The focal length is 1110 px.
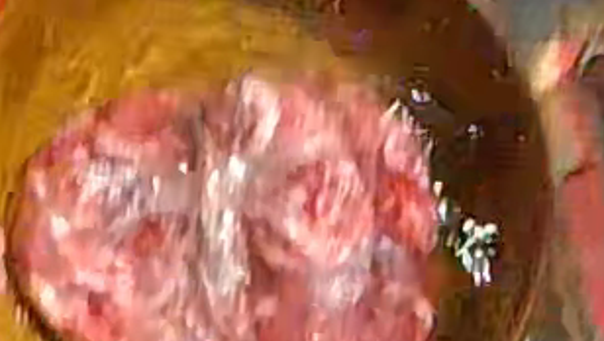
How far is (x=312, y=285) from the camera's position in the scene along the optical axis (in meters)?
0.469

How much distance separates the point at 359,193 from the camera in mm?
486

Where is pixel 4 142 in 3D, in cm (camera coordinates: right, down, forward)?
(-13.0, -1.3, 48.1)

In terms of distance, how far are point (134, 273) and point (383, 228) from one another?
0.373 ft

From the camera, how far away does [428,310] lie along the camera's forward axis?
19.58 inches

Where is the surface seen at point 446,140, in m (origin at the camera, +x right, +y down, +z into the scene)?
(0.065, -0.014, 0.510)

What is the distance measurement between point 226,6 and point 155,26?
0.035 metres

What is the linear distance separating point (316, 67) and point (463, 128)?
7.2cm

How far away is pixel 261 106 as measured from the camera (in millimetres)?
489

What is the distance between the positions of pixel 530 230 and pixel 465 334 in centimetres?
5.4

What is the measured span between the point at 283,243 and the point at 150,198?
0.216ft

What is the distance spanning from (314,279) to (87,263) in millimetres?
99

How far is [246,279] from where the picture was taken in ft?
1.574

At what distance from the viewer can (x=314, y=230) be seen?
1.557 feet

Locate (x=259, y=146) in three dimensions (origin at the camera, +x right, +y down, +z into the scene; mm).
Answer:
(-18, -11, 485)

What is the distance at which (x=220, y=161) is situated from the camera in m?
0.487

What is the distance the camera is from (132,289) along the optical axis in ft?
1.578

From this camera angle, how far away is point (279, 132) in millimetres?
485
